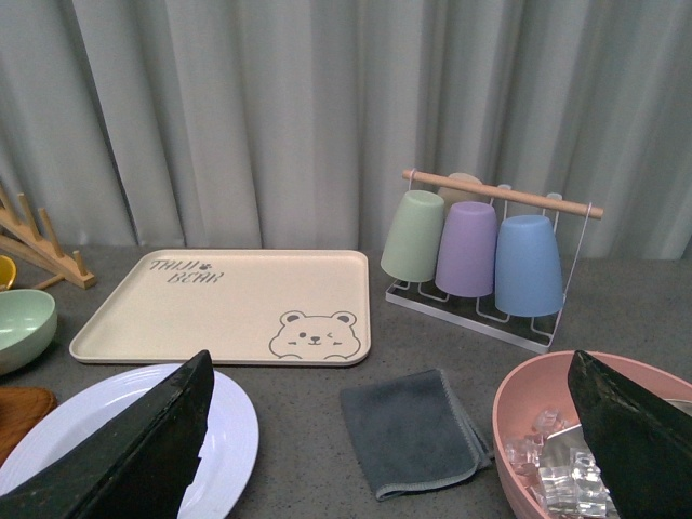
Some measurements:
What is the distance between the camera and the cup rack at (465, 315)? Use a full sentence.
Seen from the camera, the cup rack at (465, 315) lies at a depth of 0.595 metres.
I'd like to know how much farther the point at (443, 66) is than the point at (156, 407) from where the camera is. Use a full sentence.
Compared with the point at (156, 407), the point at (443, 66) is farther from the lens by 0.580 metres.
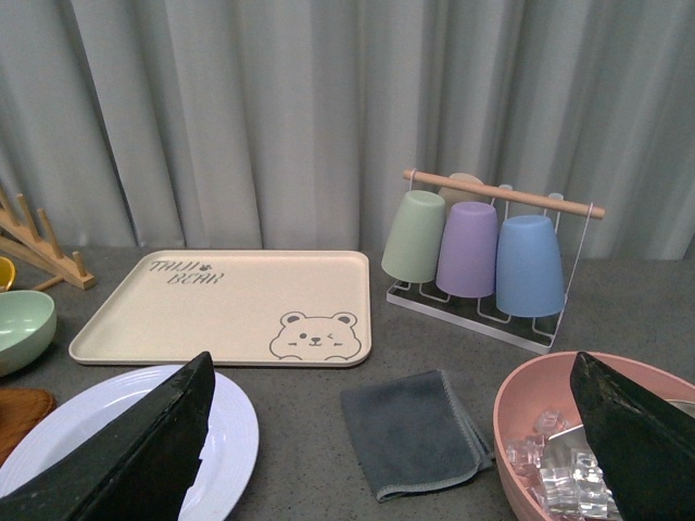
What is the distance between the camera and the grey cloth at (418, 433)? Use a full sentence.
Seen from the camera, the grey cloth at (418, 433) lies at a depth of 0.427 metres.
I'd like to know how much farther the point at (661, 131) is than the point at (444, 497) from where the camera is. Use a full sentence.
Compared with the point at (444, 497), the point at (661, 131) is farther from the lens by 0.293 metres.
